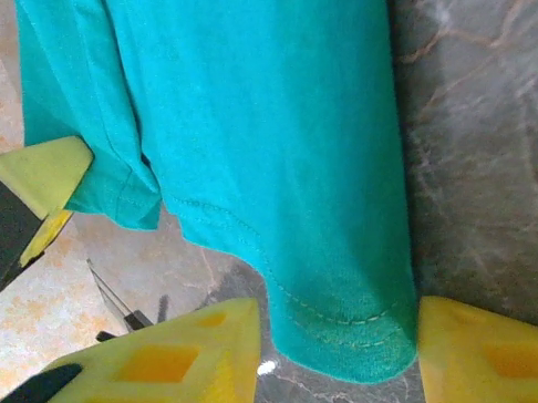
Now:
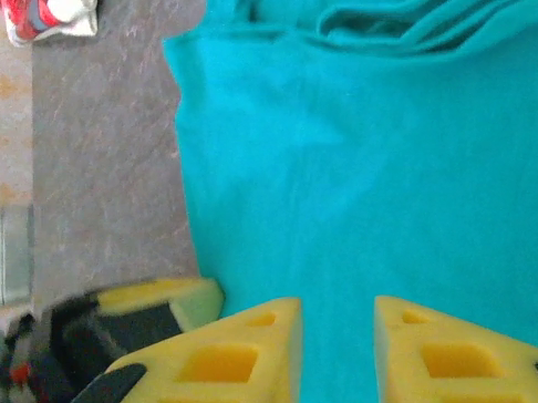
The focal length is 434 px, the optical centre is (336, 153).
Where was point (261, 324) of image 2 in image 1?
on the gripper
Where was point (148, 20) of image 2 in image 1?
out of view
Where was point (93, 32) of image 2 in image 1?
out of view
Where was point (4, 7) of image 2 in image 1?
out of view
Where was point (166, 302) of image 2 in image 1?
moved
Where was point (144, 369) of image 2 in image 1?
on the gripper
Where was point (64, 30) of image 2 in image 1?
out of view
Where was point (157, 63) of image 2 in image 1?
out of view
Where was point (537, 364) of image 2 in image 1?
on the gripper
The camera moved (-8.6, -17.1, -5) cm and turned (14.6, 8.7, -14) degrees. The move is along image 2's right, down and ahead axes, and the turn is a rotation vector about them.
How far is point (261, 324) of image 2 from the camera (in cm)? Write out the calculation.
Match in image 1: it moves with the camera, so can't triangulate
Estimated depth ~ 7.7 cm
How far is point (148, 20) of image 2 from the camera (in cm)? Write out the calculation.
Match in image 1: out of view, so can't triangulate
Estimated depth ~ 32.5 cm
